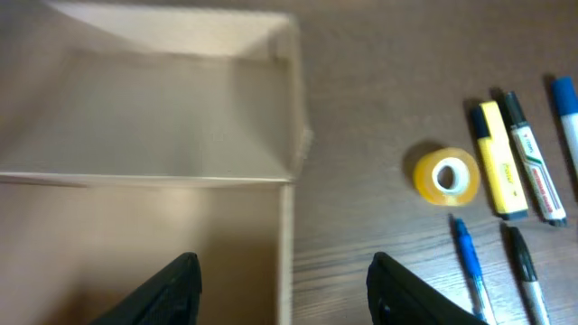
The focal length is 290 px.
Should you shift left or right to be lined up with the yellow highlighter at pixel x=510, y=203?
right
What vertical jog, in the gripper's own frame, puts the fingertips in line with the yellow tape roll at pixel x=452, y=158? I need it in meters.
down 0.046 meters
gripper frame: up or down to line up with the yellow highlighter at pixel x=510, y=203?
down
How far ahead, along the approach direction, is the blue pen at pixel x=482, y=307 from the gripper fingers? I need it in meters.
approx. 0.120 meters
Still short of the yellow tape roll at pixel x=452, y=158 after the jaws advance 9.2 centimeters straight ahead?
yes
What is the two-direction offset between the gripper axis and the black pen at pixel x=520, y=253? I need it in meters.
right 0.222 meters, down 0.128 meters
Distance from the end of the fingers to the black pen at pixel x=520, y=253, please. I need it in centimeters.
approx. 29.3 centimeters
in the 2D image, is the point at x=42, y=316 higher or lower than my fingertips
lower
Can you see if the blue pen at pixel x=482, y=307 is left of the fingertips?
no
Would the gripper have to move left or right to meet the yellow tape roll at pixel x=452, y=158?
right
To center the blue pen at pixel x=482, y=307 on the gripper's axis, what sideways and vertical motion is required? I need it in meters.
right 0.186 meters, down 0.176 meters
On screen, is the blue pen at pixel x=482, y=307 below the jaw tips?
yes
